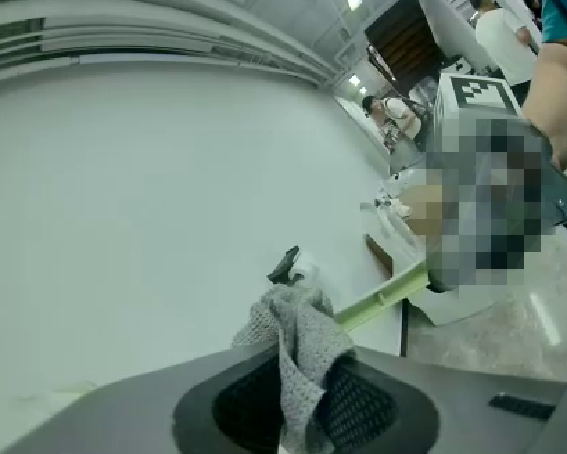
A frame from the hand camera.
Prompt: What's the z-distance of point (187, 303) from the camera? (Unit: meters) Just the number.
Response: 0.576

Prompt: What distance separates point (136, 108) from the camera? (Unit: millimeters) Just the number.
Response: 809

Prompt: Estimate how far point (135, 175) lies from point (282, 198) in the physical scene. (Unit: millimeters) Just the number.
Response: 709

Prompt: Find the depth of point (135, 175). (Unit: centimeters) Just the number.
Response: 67.0

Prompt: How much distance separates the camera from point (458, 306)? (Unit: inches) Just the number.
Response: 38.5

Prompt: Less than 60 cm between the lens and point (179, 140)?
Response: No

